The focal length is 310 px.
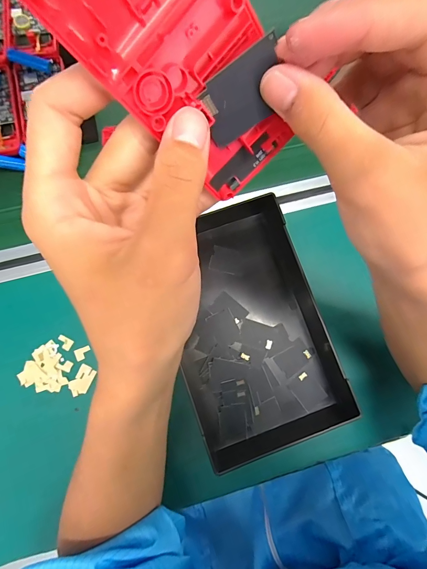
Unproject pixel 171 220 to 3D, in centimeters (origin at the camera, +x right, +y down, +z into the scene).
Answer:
(-1.7, -2.6, 12.5)

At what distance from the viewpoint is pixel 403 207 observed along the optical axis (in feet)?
0.440

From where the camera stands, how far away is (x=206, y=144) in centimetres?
13.6

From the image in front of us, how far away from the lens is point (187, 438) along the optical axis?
1.253 ft

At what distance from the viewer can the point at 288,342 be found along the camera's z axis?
36.9cm

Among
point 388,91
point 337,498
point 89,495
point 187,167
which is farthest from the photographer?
point 337,498

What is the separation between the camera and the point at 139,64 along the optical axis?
0.394ft

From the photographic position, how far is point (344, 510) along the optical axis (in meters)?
0.369

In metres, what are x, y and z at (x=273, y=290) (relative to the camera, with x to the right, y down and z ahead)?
(0.073, 0.007, 0.382)

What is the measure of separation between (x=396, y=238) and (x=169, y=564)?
0.924 ft

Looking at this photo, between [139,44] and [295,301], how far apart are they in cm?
31.4

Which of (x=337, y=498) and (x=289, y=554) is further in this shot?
(x=337, y=498)

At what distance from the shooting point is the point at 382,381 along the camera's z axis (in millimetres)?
386

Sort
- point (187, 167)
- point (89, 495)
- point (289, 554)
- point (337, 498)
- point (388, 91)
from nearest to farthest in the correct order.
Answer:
1. point (187, 167)
2. point (388, 91)
3. point (89, 495)
4. point (289, 554)
5. point (337, 498)

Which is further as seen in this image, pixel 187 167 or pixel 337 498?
pixel 337 498

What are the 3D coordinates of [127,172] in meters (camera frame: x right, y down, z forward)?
(-0.041, -0.053, 0.148)

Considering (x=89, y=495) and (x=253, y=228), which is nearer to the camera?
(x=89, y=495)

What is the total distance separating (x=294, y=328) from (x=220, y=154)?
264 mm

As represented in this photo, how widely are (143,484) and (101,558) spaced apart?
49 millimetres

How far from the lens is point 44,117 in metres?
0.124

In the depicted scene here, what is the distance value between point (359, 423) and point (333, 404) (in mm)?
48

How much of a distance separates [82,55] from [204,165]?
58 millimetres

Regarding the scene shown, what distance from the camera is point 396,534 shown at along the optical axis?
0.346m
